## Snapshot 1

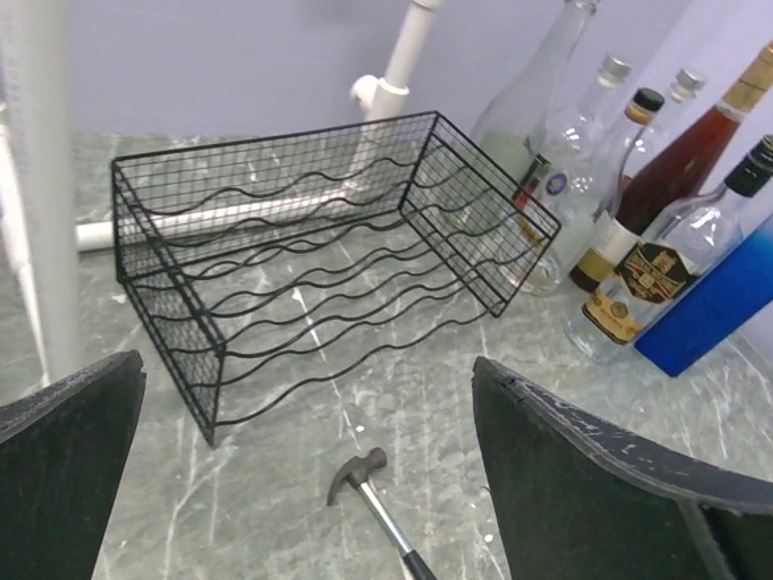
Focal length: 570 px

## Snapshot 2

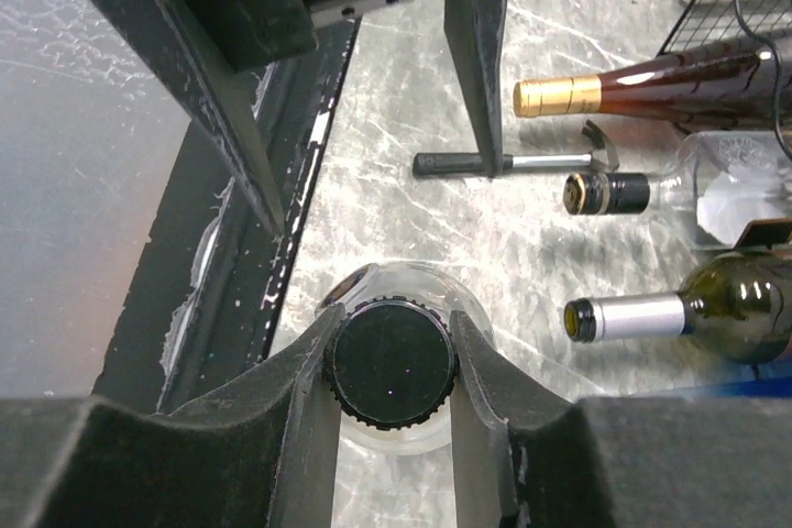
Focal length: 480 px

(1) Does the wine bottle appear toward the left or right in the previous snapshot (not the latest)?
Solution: Right.
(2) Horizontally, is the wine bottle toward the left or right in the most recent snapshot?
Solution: Right.
